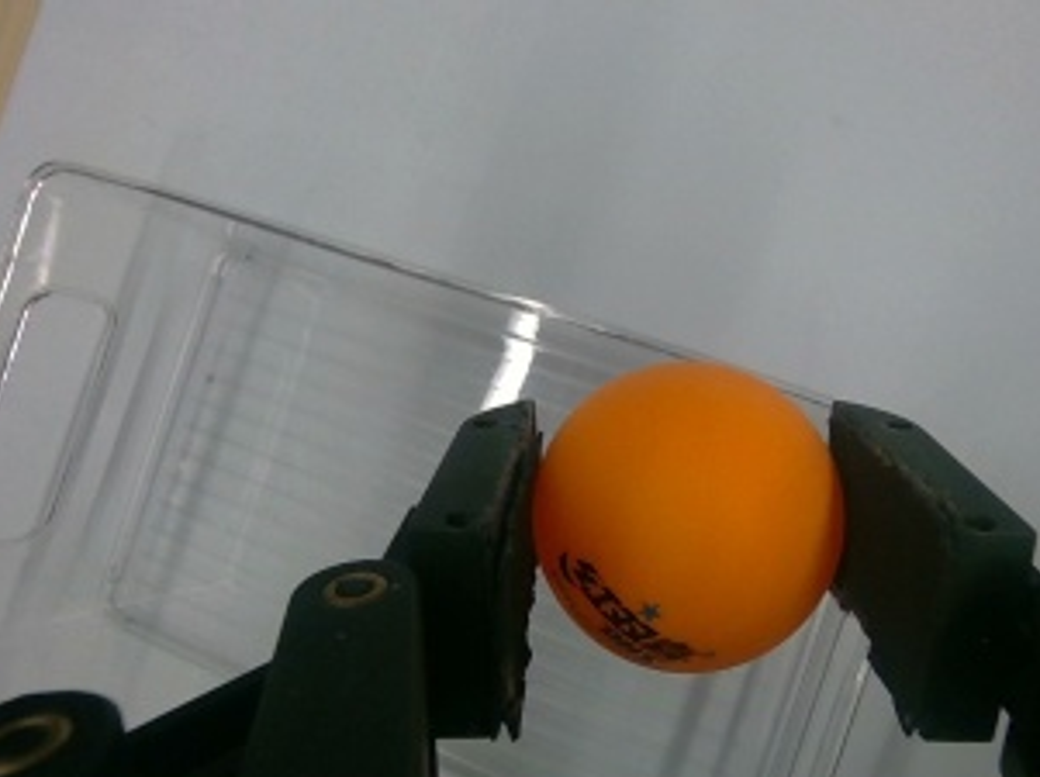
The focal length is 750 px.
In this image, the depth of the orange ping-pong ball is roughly 73 millimetres.
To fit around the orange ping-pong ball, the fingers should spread 34 millimetres.
